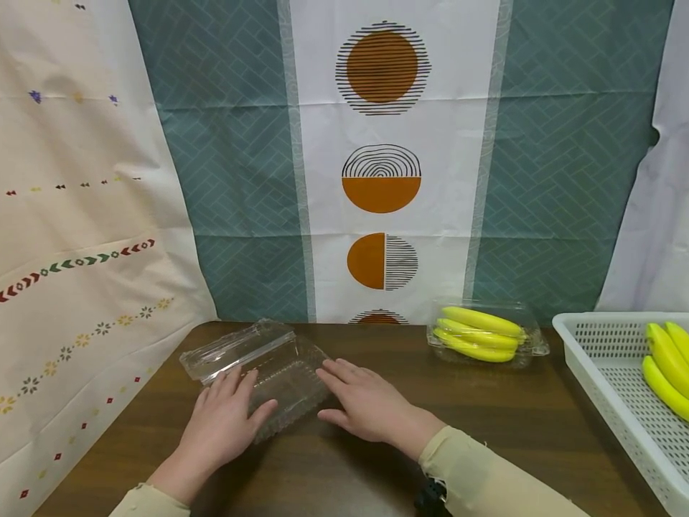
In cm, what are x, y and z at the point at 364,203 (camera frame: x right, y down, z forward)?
(4.1, -12.2, 67.9)

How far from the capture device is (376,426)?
1.412 feet

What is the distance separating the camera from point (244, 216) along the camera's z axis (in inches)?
27.39

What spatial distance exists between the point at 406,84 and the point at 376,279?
1.370 ft

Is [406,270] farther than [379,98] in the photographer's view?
Yes

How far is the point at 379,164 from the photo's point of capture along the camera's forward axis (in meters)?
0.644

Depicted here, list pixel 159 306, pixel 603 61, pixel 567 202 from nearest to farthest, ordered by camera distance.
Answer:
pixel 603 61 < pixel 567 202 < pixel 159 306

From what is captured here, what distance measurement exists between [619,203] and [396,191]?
40.3 centimetres

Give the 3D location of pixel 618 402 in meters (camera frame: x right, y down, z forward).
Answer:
(0.360, 0.209, 0.436)

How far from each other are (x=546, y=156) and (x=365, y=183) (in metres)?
0.327

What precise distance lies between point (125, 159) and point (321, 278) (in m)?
0.445

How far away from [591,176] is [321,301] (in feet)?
1.941

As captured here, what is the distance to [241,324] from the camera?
84.2 cm

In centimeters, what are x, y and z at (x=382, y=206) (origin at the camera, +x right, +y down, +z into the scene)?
(7.6, -11.4, 67.4)

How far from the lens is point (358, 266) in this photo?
2.421ft

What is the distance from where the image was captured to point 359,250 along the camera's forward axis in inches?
28.57

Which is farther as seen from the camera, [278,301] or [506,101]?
[278,301]

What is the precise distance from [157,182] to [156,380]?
1.415 feet

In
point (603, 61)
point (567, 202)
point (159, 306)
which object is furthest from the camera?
point (159, 306)

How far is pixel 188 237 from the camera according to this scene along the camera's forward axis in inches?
28.48

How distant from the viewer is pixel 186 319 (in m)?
0.798

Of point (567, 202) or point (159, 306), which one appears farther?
point (159, 306)

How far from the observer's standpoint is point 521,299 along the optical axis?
713 millimetres
